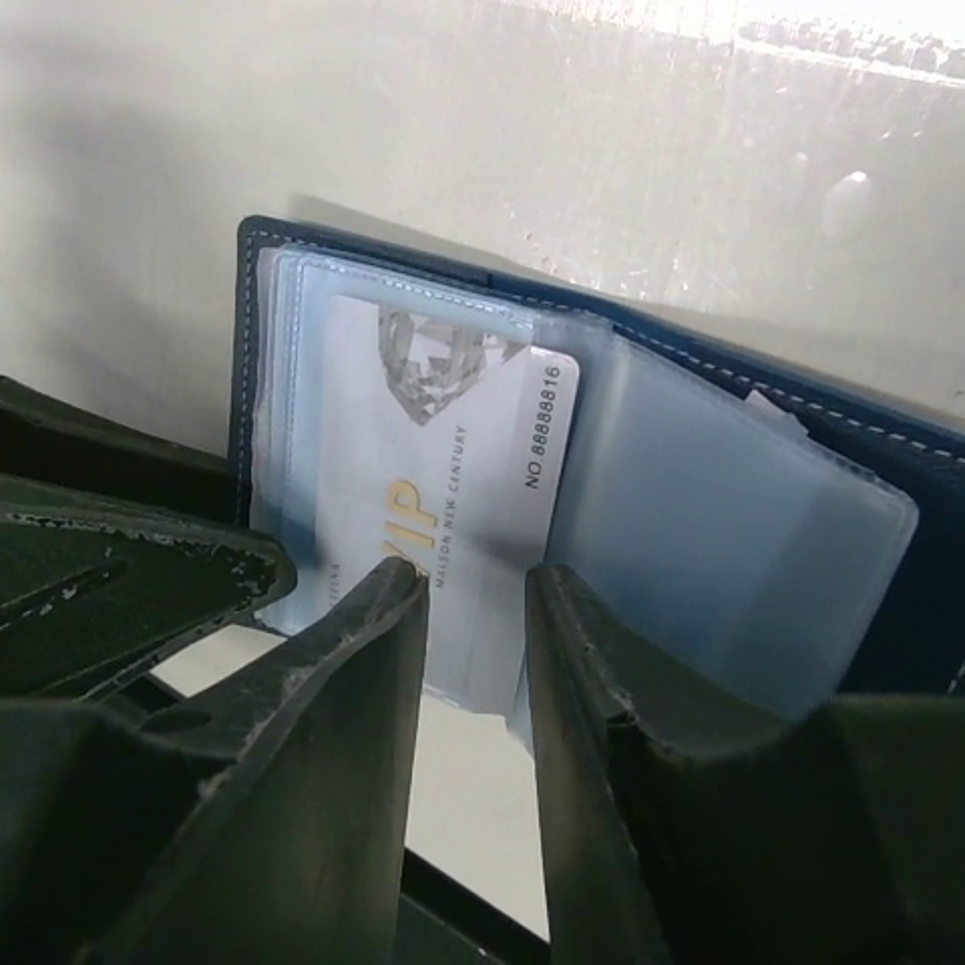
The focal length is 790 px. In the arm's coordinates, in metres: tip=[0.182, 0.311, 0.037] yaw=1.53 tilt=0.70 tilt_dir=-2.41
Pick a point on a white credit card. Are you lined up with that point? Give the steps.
White credit card: at (453, 453)
Where the gripper would land if lowered straight down: (510, 545)
Gap right in the image: about -0.013 m
Gap up in the image: about 0.018 m
Image right, in the arm's axes = (cos(yaw), sin(yaw)) = (cos(1.53), sin(1.53)) = (0.041, 0.999)
Image up, in the arm's axes = (-sin(yaw), cos(yaw)) = (-0.999, 0.041)
Move = gap right * image right + gap up * image up = -0.013 * (0.041, 0.999) + 0.018 * (-0.999, 0.041) = (-0.019, -0.012) m
Target = tip + move = (0.182, 0.311) + (-0.019, -0.012) = (0.163, 0.299) m
Length of the move = sqrt((-0.019)^2 + (-0.012)^2) = 0.022 m
Lined up (within 0.02 m)? 0.022 >= 0.02, so no
